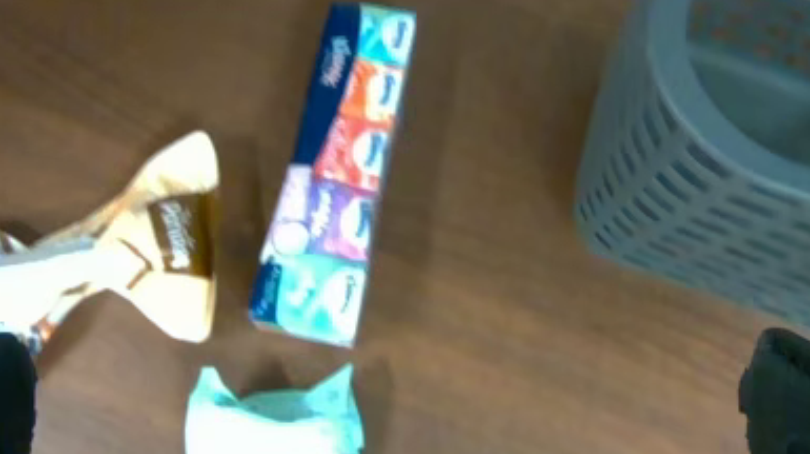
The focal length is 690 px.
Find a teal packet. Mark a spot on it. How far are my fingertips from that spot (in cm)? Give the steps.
Where the fingertips would meet: pixel (412, 371), depth ≈ 9.5 cm
Teal packet: pixel (297, 429), depth ≈ 43.1 cm
Ahead = object depth - fingertip depth = 43.1 - 9.5 = 33.6 cm
Right of the fingertips ≈ -7.6 cm
Down from the fingertips ≈ 15.7 cm
Straight-line distance = sqrt(ahead^2 + right^2 + down^2) = sqrt(33.6^2 + (-7.6)^2 + 15.7^2) = 37.9 cm
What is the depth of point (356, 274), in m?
0.47
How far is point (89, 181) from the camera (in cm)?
53.4
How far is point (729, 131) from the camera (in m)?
0.29
